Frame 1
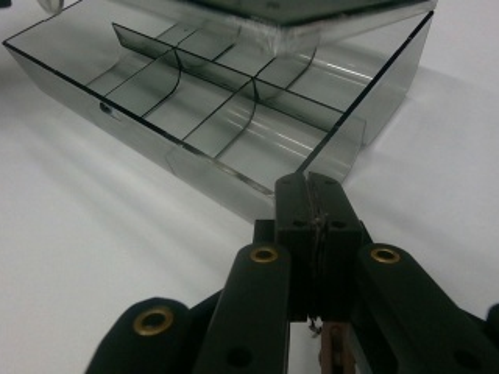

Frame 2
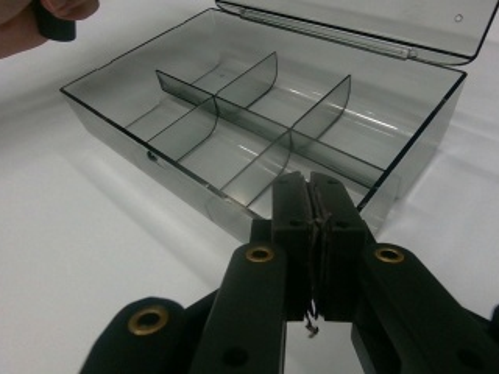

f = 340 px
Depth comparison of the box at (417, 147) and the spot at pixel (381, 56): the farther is the spot at pixel (381, 56).
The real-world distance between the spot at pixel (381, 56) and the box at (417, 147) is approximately 6.9 cm.
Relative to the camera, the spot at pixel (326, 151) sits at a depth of 16.7 cm.
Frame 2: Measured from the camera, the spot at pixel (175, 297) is 15.5 cm away.
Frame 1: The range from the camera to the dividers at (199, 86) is 20.8 cm.
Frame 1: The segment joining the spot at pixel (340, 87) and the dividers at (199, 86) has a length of 8.5 cm.
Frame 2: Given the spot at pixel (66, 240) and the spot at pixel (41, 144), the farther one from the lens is the spot at pixel (41, 144).
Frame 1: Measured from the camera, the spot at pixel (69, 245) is 16.2 cm away.
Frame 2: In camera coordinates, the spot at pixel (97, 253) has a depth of 17.8 cm.
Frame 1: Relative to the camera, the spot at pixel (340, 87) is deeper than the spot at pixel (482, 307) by 7.6 cm.
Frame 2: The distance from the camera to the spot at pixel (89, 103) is 21.5 cm.
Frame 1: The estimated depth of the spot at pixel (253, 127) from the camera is 18.4 cm.
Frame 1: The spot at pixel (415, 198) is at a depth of 14.6 cm.
